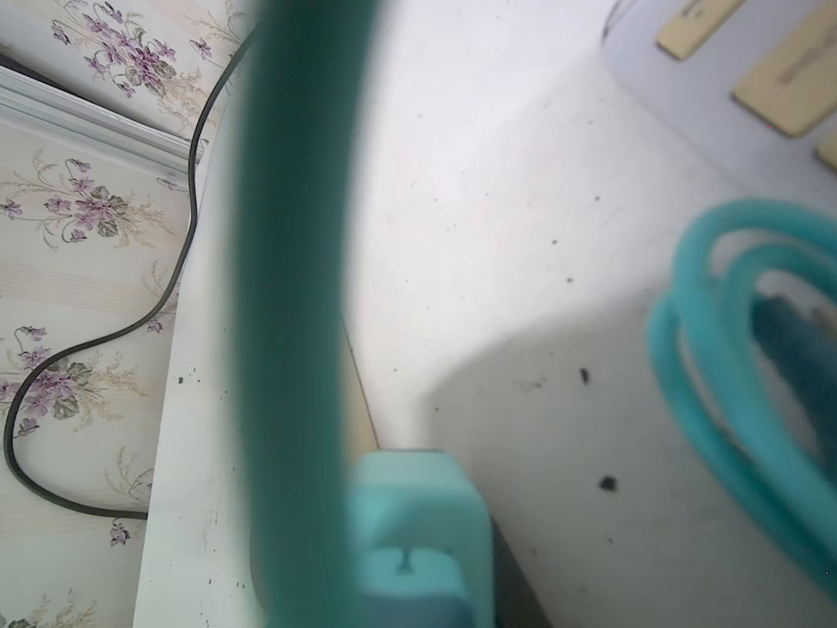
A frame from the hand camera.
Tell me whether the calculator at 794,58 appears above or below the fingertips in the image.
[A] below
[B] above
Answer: [B] above
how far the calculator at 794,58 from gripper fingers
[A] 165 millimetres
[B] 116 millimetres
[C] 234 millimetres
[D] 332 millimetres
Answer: [B] 116 millimetres
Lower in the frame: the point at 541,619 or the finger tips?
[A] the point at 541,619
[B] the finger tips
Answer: [A] the point at 541,619
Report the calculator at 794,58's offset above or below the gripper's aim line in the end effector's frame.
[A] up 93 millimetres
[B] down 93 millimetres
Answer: [A] up 93 millimetres
